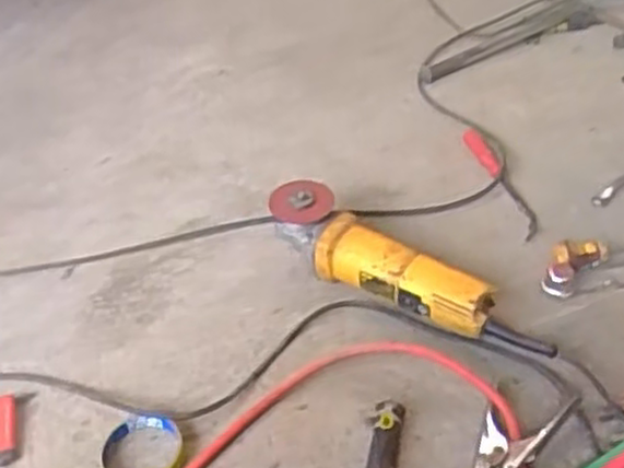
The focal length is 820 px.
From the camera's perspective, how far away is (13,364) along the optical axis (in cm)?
92.2

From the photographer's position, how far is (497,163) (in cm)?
107.9

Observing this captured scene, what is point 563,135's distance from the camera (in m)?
1.129

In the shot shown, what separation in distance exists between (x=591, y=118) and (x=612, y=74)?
12.3 cm

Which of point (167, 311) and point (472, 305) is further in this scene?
point (167, 311)

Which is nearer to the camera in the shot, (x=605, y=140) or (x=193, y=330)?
(x=193, y=330)

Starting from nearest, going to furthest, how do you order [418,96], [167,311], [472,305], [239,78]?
[472,305], [167,311], [418,96], [239,78]

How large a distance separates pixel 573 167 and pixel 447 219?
0.633 feet

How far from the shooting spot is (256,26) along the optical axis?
1.448 meters

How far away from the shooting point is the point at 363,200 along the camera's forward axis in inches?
42.69

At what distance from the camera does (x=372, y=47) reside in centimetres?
133.8

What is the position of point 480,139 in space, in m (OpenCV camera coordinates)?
(0.229, -0.129, 1.117)

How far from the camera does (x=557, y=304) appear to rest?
2.958ft

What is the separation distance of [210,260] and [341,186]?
0.713ft

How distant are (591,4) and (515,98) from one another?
271mm

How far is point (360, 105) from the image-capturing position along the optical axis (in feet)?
4.031

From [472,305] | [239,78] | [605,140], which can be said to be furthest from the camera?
[239,78]

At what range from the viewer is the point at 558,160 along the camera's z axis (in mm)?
1088

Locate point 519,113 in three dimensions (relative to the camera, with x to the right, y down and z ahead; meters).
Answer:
(0.296, -0.172, 1.171)

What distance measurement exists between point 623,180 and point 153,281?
1.992ft

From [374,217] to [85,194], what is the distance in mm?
413

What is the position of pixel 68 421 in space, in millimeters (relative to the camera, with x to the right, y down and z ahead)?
(-253, 195, 860)

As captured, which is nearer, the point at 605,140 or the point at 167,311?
the point at 167,311
